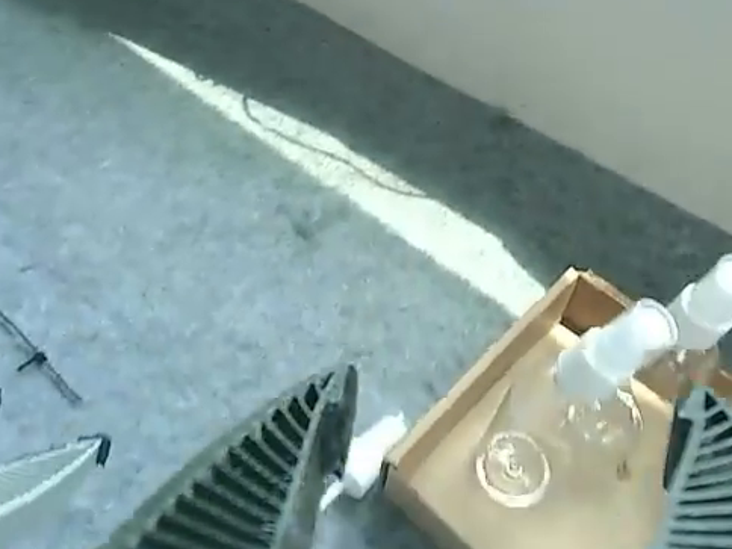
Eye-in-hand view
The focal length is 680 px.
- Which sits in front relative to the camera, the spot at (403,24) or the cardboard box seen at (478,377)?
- the cardboard box seen at (478,377)
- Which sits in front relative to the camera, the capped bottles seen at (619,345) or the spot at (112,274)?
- the capped bottles seen at (619,345)
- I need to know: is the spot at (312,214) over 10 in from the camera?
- yes
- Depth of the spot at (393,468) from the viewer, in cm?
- roughly 29.0 cm
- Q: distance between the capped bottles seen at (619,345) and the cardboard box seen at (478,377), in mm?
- roughly 109 mm
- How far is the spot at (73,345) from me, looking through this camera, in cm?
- roughly 36.5 cm
